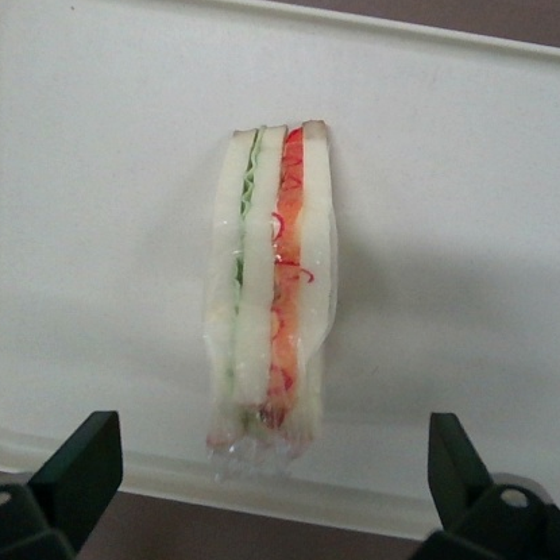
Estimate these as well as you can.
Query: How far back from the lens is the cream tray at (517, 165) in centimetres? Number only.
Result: 25.6
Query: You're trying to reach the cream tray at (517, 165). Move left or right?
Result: right
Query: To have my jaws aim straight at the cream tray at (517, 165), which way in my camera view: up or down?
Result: up
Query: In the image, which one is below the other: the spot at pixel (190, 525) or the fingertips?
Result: the spot at pixel (190, 525)
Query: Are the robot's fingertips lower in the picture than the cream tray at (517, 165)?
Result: yes
